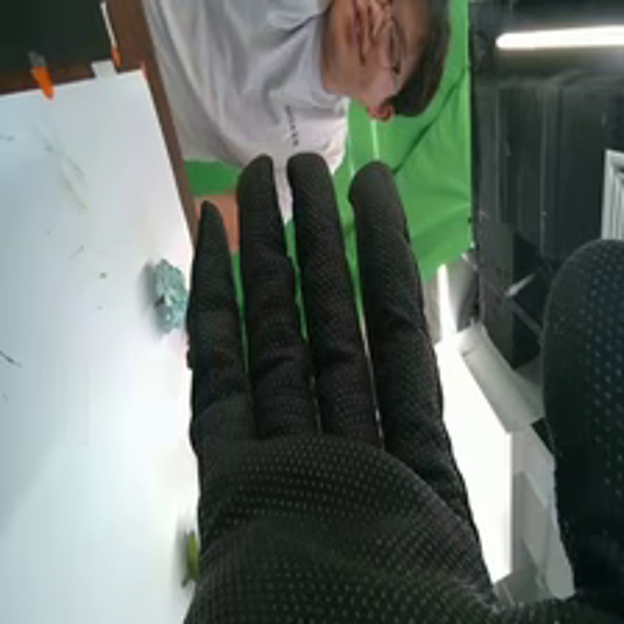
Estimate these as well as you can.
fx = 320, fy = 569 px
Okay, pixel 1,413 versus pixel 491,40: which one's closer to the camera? Pixel 1,413.
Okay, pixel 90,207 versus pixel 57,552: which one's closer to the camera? Pixel 57,552.
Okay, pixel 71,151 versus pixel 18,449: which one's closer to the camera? Pixel 18,449.
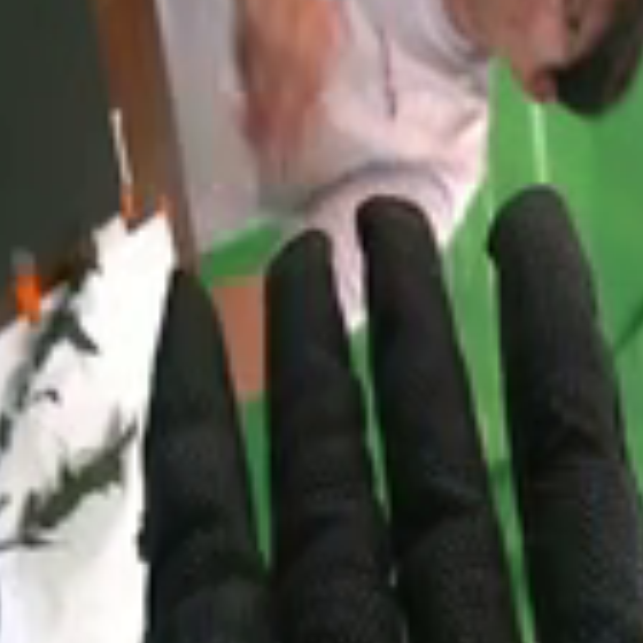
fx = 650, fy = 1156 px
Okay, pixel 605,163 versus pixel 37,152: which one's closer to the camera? Pixel 37,152.
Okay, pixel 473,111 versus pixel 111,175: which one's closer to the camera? Pixel 111,175.
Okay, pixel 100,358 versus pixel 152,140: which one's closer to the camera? Pixel 100,358.
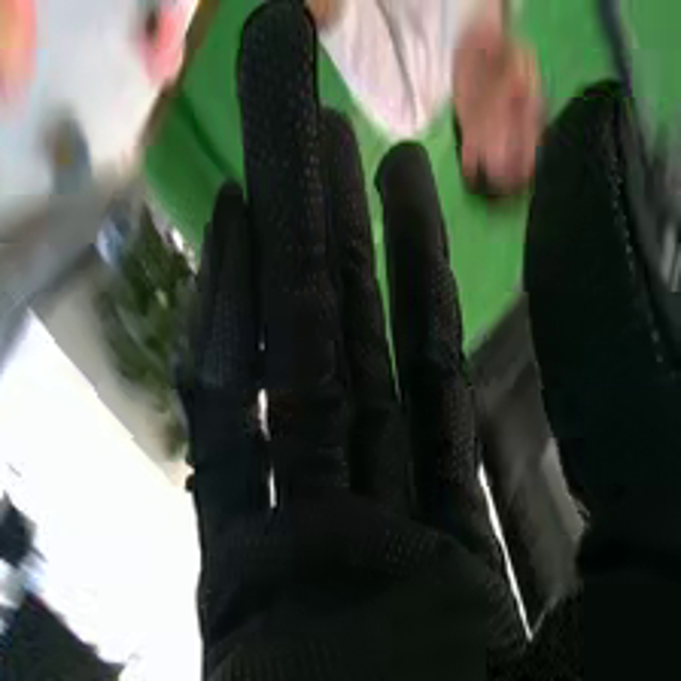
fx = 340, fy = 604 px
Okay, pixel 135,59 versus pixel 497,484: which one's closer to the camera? Pixel 135,59.
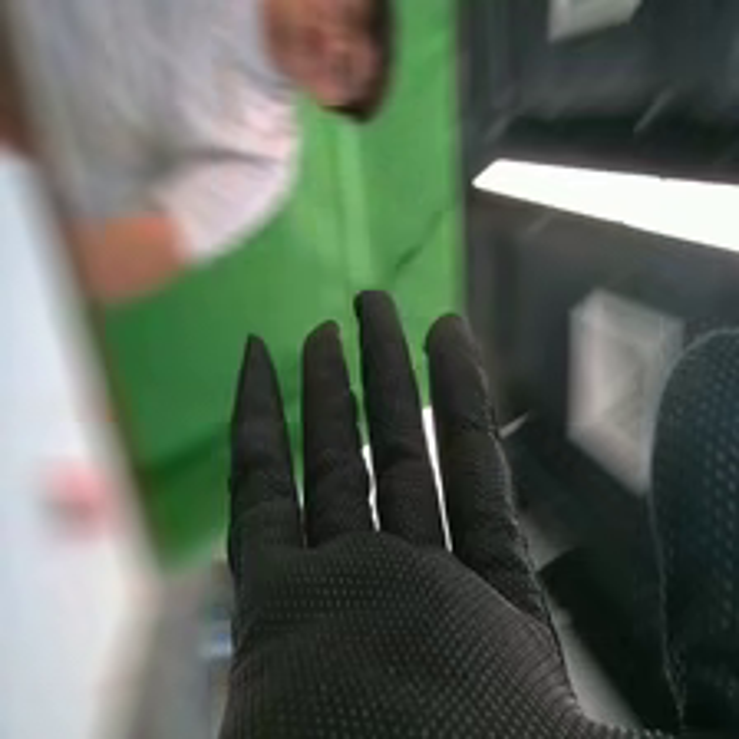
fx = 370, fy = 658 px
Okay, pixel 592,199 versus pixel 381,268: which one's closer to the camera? Pixel 381,268.
